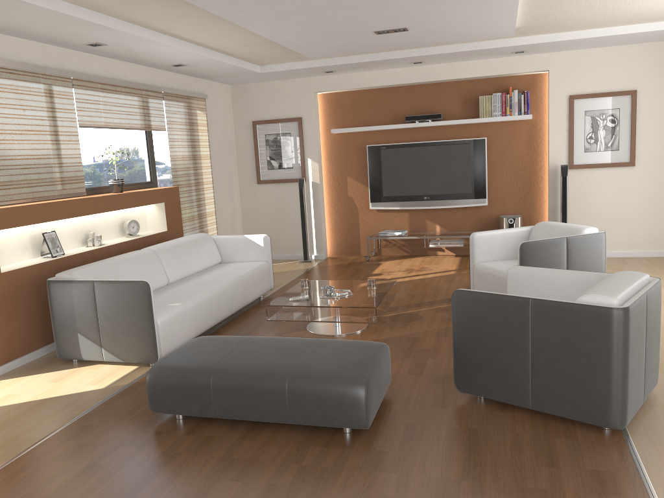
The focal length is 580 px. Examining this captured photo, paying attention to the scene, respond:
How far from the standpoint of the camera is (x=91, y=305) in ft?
13.7

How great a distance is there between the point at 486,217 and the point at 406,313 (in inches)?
120

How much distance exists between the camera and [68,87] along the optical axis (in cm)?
505

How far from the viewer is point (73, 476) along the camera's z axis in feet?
9.04

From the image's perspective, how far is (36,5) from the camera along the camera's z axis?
3713 mm

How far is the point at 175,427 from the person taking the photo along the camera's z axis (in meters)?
3.20

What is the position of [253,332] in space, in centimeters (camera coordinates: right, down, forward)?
(-66, 71, 488)

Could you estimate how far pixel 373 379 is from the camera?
118 inches

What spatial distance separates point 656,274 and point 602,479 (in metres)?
4.32

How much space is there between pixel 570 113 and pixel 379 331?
4074mm

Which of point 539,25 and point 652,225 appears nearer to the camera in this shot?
point 539,25

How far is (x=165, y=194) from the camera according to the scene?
6349mm

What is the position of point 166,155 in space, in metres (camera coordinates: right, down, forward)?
(-2.02, -1.14, 7.00)

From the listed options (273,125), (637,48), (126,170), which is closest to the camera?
(126,170)

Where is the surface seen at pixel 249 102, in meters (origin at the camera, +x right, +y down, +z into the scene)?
(-1.16, -2.06, 8.10)

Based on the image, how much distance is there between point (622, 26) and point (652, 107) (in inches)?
48.9

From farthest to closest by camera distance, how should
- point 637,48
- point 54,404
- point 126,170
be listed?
1. point 637,48
2. point 126,170
3. point 54,404

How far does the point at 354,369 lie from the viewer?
118 inches

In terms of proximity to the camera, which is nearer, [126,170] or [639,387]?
[639,387]

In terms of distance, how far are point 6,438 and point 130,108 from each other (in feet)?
12.0

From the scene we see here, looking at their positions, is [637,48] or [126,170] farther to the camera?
[637,48]

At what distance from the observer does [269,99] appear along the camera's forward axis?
26.3 ft

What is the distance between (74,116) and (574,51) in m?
5.60
